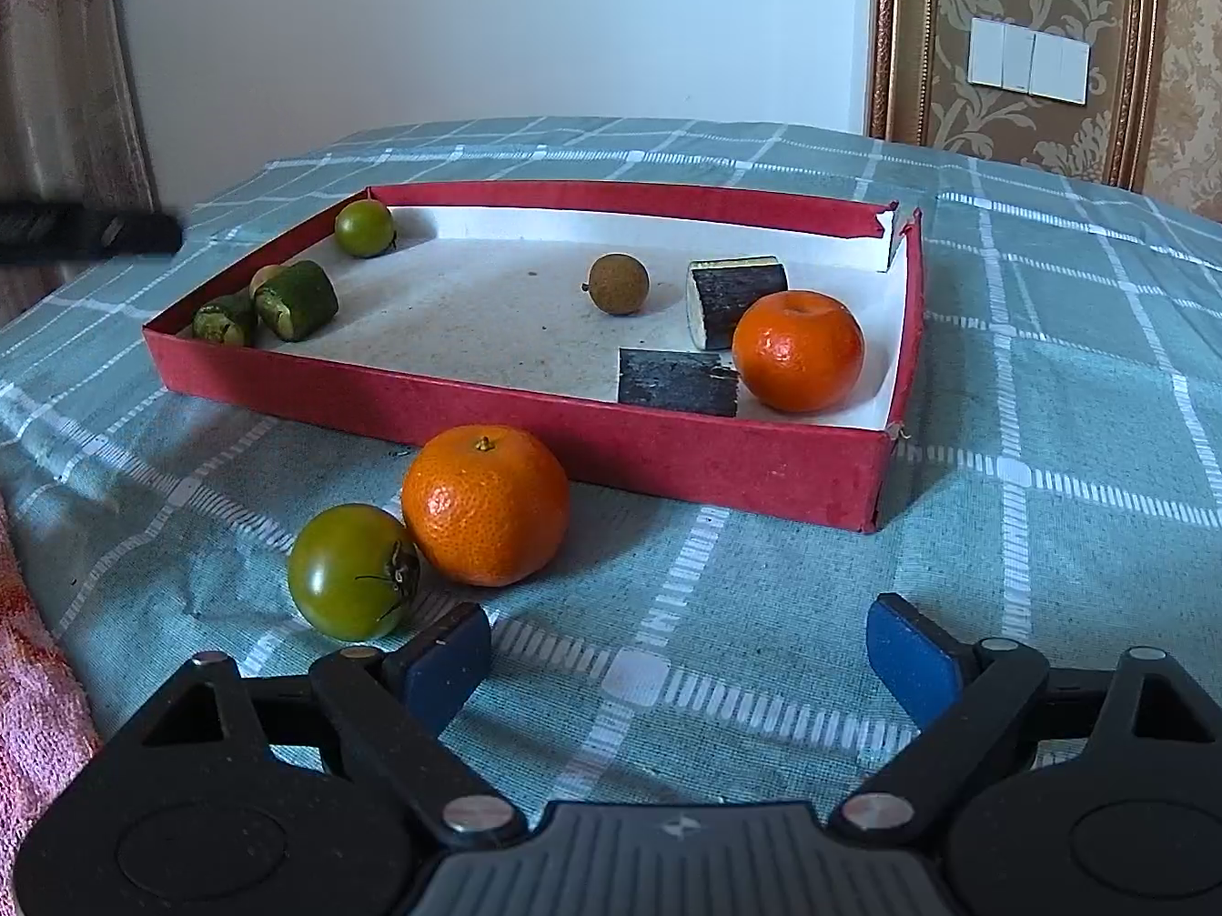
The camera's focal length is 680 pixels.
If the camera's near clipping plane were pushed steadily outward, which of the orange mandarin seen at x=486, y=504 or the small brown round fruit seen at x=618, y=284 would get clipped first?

the orange mandarin

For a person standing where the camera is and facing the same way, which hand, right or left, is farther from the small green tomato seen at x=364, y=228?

right

